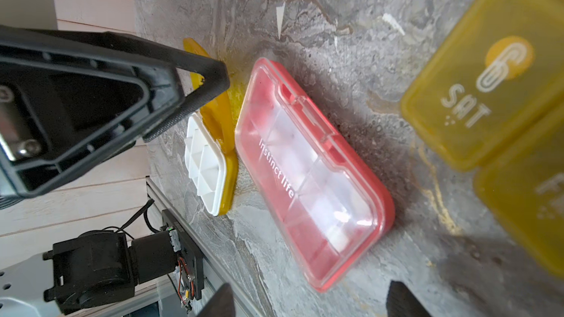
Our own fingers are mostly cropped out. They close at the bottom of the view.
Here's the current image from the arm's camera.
How far above or below the gripper's pointing line does the pink-red pillbox at (311, 164) sit in the in-hand camera, in millimetres? Up 28mm.
What distance separates the pink-red pillbox at (311, 164) from the camera, in millimetres? 123mm.
